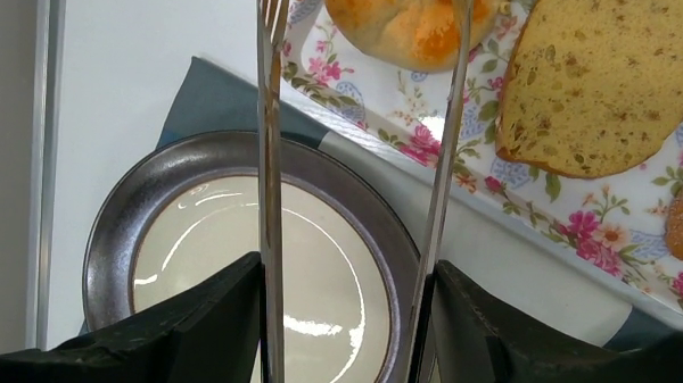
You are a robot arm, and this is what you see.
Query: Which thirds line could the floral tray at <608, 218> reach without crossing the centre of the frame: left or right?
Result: Right
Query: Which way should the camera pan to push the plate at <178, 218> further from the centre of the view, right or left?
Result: Right
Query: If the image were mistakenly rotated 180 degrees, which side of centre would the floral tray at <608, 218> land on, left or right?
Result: Left
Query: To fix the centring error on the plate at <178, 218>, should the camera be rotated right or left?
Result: Left
